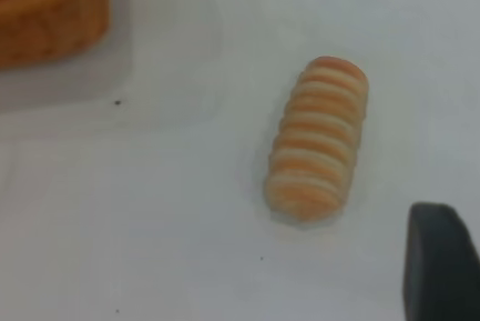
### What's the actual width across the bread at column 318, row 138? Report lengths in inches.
2.5in

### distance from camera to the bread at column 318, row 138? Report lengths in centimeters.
50.4cm

